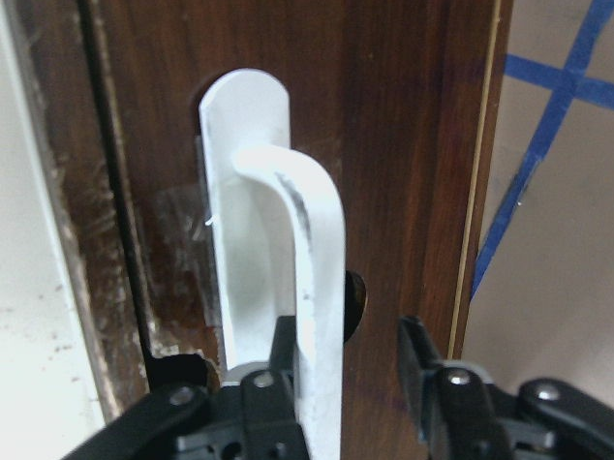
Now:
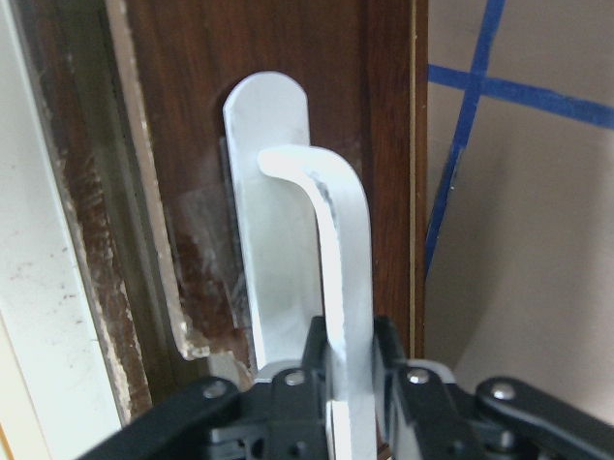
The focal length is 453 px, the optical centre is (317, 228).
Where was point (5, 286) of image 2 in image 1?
out of view
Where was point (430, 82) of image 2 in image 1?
[506, 77]
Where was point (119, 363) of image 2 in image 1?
hidden
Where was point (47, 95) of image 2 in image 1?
[42, 73]
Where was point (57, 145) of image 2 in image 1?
[54, 147]
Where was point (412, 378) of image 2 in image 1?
on the gripper
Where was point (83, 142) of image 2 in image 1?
[92, 144]
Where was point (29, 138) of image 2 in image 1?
[12, 135]
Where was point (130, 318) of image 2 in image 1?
[143, 374]
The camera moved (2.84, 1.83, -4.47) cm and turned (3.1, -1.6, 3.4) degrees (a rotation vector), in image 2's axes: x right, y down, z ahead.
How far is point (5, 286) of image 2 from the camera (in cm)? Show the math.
In image 1: out of view, so can't triangulate
Depth ≈ 15.3 cm
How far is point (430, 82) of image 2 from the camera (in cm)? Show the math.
In image 1: (506, 77)
Lens distortion: small
Corrected for the turn = (506, 77) rotated by (-3.1, 1.6, -3.4) degrees = (509, 91)
Parallax in x = 509 − 430 = 79 px
Pixels from centre = 509 − 317 = 192 px
Depth = (focal length × move right − pixels from centre × move ahead) / parallax = (453 × 2.84 − 192 × (-4.47)) / 79 = (1286.52 − (-858.24)) / 79 = 2144.76 / 79 = 27.1 cm
